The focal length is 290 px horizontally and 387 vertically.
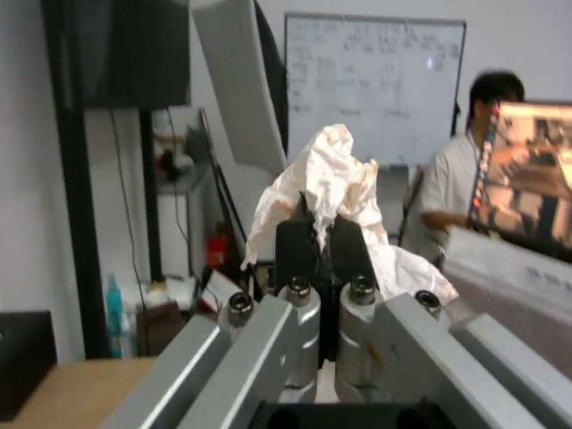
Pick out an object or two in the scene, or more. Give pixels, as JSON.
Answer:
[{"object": "crumpled white napkin", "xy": [333, 179]}]

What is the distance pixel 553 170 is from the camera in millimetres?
1002

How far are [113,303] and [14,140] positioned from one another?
17.05 inches

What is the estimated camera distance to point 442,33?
2.560 m

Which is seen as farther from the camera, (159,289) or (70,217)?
(159,289)

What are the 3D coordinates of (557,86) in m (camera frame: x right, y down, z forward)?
(2.673, -0.924, 2.831)

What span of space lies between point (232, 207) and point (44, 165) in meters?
2.122

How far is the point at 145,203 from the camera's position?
1.283 metres

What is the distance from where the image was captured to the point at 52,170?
2.338 feet

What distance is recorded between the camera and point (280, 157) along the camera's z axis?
1.547m

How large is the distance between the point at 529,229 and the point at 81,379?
138.2 cm

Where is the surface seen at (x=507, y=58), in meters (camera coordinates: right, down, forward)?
(2.092, -1.089, 2.717)

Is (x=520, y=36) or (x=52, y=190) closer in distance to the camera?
(x=52, y=190)

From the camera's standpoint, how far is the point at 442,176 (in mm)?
1697

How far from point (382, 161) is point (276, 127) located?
157.5 cm

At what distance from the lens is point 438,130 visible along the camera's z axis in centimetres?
280.4

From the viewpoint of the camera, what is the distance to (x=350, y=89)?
2.575 metres

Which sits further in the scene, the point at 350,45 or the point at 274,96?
the point at 350,45
